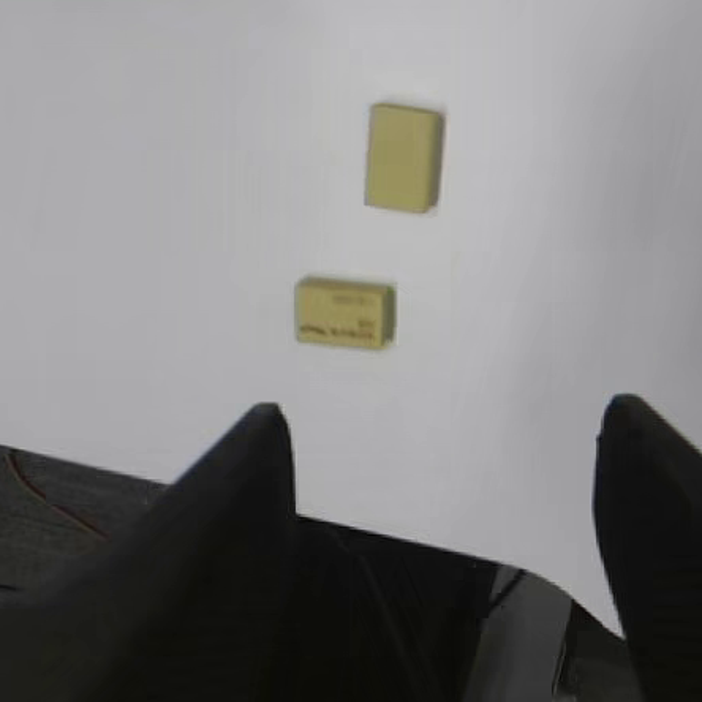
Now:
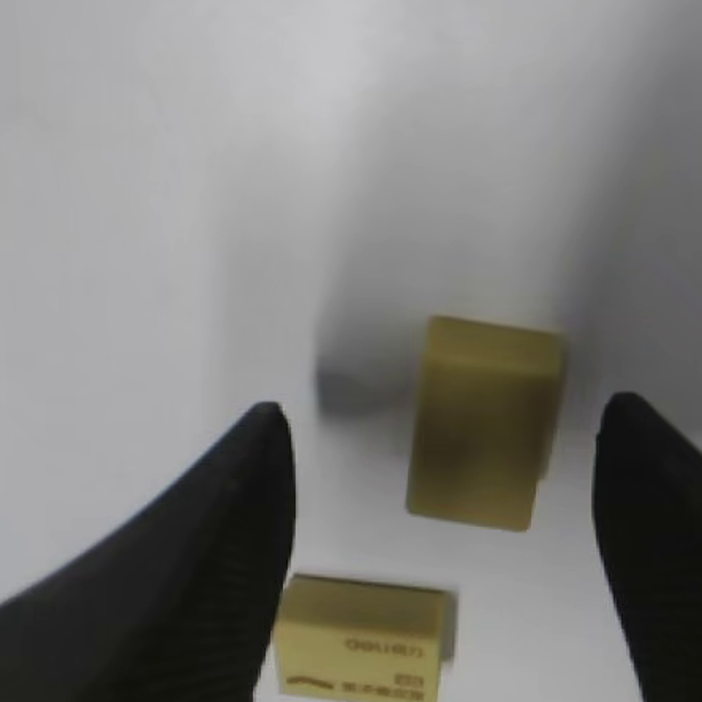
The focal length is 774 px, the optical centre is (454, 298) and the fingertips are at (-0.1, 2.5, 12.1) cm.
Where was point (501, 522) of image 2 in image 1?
[414, 209]
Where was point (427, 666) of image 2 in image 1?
[376, 312]
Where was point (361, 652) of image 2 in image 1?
[340, 304]
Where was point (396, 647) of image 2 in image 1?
[359, 299]
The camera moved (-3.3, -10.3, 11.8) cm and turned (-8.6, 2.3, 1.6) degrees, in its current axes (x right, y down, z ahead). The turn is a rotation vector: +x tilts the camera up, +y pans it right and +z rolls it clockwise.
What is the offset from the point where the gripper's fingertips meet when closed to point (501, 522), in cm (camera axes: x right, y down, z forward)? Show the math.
Same point in image 1: (414, 209)
Lens distortion: small
Corrected for the turn = (414, 209) rotated by (8.6, -2.3, -1.6) degrees = (377, 89)
Shift in y = 89 - 522 = -433 px
Pixels from centre = 89 - 298 = -209 px
Depth = (focal length * move down - pixels from centre * move ahead) / shift = (774 * (-10.3) - (-209) * 11.8) / (-433) = (-7972.2 - (-2466.2)) / (-433) = -5506 / (-433) = 12.7 cm
Right of the camera = (x - centre x) * depth / focal length = (501 - 454) * 12.7 / 774 = 0.8 cm
Down from the camera = (y - centre y) * depth / focal length = (522 - 298) * 12.7 / 774 = 3.7 cm
Offset = (right, down, depth) - fingertips = (0.8, 3.7, 12.7) - (-0.1, 2.5, 12.1) = (0.9, 1.2, 0.6) cm
Between the fingers? maybe
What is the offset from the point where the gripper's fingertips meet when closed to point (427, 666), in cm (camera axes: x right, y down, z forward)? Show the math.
Same point in image 1: (376, 312)
Lens distortion: small
Corrected for the turn = (376, 312) rotated by (8.6, -2.3, -1.6) degrees = (342, 198)
Shift in y = 198 - 666 = -468 px
Pixels from centre = 198 - 298 = -100 px
Depth = (focal length * move down - pixels from centre * move ahead) / shift = (774 * (-10.3) - (-100) * 11.8) / (-468) = (-7972.2 - (-1180)) / (-468) = -6792.2 / (-468) = 14.5 cm
Right of the camera = (x - centre x) * depth / focal length = (427 - 454) * 14.5 / 774 = -0.5 cm
Down from the camera = (y - centre y) * depth / focal length = (666 - 298) * 14.5 / 774 = 6.9 cm
Offset = (right, down, depth) - fingertips = (-0.5, 6.9, 14.5) - (-0.1, 2.5, 12.1) = (-0.4, 4.4, 2.4) cm
Between the fingers? no
